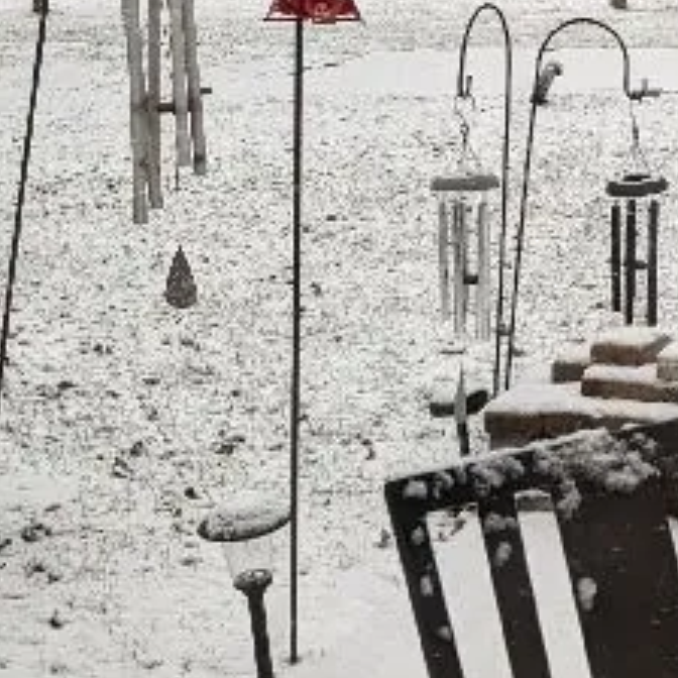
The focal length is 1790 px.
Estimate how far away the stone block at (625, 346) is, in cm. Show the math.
Edges: (591, 341), (667, 345)
Physical span: about 21.2 cm
Span in the image = sqrt((667 - 591)^2 + (345 - 341)^2) = 76 px
Depth = focal length * physical span / span in the image = 1790 * 21.2 / 76 = 499.3 cm
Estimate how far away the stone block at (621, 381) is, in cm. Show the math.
Edges: (582, 387), (671, 387)
Physical span: about 24.1 cm
Span in the image = 671 - 582 = 89 px
Depth = focal length * physical span / span in the image = 1790 * 24.1 / 89 = 484.7 cm
